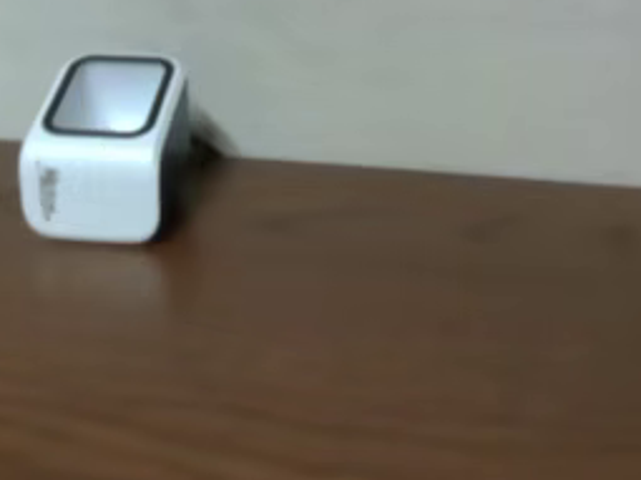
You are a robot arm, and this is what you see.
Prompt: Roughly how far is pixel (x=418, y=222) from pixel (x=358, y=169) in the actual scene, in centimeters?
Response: About 9.4 centimeters.

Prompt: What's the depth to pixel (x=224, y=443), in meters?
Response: Approximately 0.353 meters.

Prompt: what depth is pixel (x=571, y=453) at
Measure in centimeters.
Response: It's about 35.0 centimeters away.

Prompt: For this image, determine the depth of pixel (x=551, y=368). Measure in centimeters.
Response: 40.4 centimeters, roughly.

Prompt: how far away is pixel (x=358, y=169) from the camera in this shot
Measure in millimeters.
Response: Roughly 620 millimeters.

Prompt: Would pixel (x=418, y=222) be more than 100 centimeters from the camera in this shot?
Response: no

